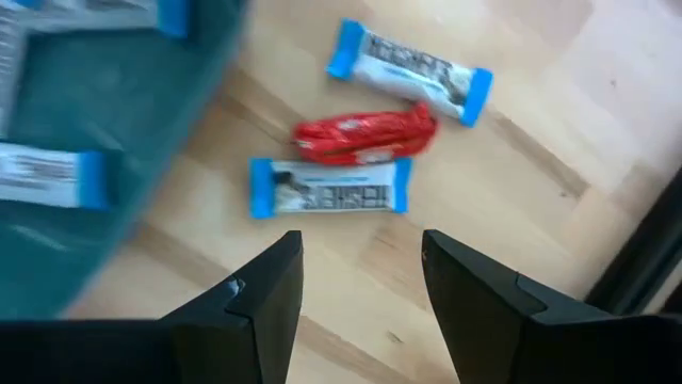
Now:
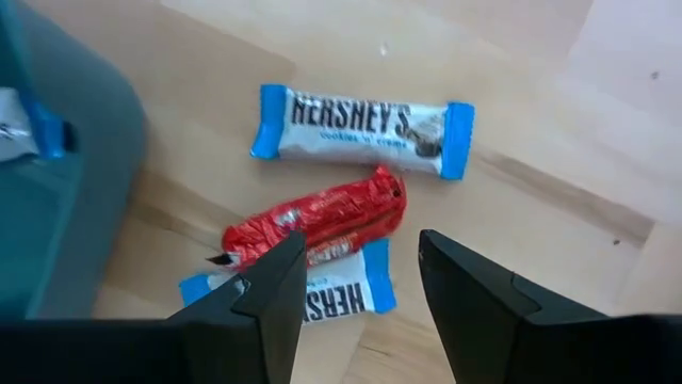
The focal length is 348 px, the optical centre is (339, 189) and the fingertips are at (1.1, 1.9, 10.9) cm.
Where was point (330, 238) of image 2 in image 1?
[379, 146]
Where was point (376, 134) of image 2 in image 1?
[425, 78]
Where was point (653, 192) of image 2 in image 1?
[594, 164]
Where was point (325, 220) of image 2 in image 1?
[377, 131]
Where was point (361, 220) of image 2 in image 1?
[403, 137]
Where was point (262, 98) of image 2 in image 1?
[342, 29]
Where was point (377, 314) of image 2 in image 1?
[394, 213]
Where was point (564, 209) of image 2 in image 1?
[535, 164]
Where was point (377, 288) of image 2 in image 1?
[398, 195]
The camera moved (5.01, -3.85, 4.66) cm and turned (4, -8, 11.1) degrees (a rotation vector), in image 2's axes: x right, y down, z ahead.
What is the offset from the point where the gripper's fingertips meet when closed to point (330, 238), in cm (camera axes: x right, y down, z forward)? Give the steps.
Same point in image 1: (379, 146)
Lens distortion: small
Without the rotation = (379, 146) rotated by (-4, 8, -11.1) degrees = (422, 158)
Parallax in x = 422 - 330 = 92 px
Pixels from centre = 422 - 339 = 83 px
Depth = (focal length · move right - pixels from centre · move ahead) / parallax = (348 · 5.01 - 83 · 4.66) / 92 = (1743.48 - 386.78) / 92 = 1356.7 / 92 = 14.7 cm
Right of the camera = (x - centre x) · depth / focal length = (330 - 339) · 14.7 / 348 = -0.4 cm
Down from the camera = (y - centre y) · depth / focal length = (238 - 189) · 14.7 / 348 = 2.1 cm
Offset = (right, down, depth) - fingertips = (-0.4, 2.1, 14.7) - (1.1, 1.9, 10.9) = (-1.5, 0.2, 3.8) cm
Would the fingertips close on that exact spot? no
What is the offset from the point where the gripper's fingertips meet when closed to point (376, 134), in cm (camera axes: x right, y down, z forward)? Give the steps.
Same point in image 1: (425, 78)
Lens distortion: small
Without the rotation = (425, 78) rotated by (-4, 8, -11.1) degrees = (454, 81)
Parallax in x = 454 - 376 = 78 px
Pixels from centre = 454 - 339 = 115 px
Depth = (focal length · move right - pixels from centre · move ahead) / parallax = (348 · 5.01 - 115 · 4.66) / 78 = (1743.48 - 535.9) / 78 = 1207.58 / 78 = 15.5 cm
Right of the camera = (x - centre x) · depth / focal length = (376 - 339) · 15.5 / 348 = 1.6 cm
Down from the camera = (y - centre y) · depth / focal length = (134 - 189) · 15.5 / 348 = -2.4 cm
Offset = (right, down, depth) - fingertips = (1.6, -2.4, 15.5) - (1.1, 1.9, 10.9) = (0.5, -4.3, 4.6) cm
Would the fingertips close on that exact spot? no
